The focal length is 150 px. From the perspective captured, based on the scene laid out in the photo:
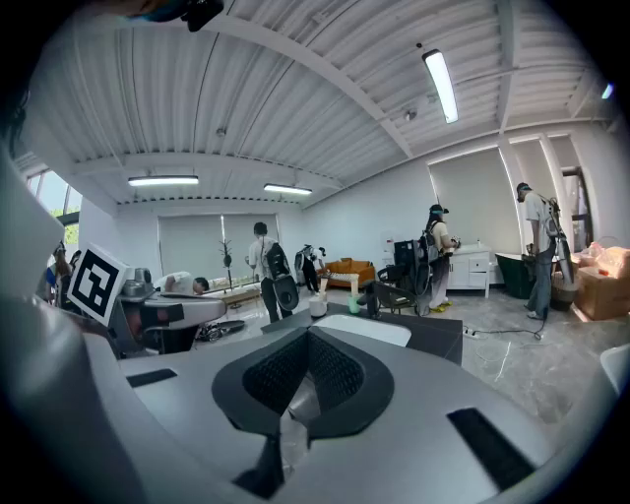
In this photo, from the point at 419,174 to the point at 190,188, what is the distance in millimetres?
4854

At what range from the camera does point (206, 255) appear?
136.24 inches

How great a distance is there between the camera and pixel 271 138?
1830 mm

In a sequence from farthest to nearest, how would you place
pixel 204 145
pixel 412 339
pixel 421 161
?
pixel 421 161, pixel 204 145, pixel 412 339

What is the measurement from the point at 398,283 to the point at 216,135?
151.52 inches

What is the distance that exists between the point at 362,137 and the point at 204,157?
2.53m

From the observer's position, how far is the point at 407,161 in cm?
251.8

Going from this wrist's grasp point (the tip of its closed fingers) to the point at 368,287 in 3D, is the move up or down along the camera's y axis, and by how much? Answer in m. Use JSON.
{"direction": "down", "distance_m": 0.113}

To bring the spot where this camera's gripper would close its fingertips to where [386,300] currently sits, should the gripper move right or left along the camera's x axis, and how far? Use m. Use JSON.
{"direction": "right", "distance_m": 0.830}

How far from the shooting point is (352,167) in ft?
9.87

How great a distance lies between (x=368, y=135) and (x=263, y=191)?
279.5 centimetres

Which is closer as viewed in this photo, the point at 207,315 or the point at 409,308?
the point at 207,315

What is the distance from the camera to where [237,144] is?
70.27 inches

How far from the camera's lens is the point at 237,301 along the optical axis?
341.0 centimetres

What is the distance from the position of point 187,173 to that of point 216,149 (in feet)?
2.97

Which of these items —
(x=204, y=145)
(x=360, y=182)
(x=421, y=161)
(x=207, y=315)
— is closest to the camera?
(x=207, y=315)

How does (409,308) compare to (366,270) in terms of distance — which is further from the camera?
(366,270)

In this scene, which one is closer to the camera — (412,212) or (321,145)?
(321,145)

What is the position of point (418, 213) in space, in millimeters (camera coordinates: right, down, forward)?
(2115, -787, 2545)

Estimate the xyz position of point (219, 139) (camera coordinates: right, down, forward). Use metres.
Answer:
(-1.304, -1.583, 1.574)

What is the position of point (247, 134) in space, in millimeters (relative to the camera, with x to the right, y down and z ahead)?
(-897, -1637, 1642)

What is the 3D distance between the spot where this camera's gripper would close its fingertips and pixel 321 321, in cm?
67.4

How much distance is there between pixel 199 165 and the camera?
1.75 meters

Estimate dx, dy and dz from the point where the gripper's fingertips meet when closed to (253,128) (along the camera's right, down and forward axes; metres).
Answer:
(-0.779, -1.708, 1.458)

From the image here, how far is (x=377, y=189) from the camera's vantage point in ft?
10.21

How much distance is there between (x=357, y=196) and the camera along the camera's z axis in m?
3.51

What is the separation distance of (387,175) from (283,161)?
2239 millimetres
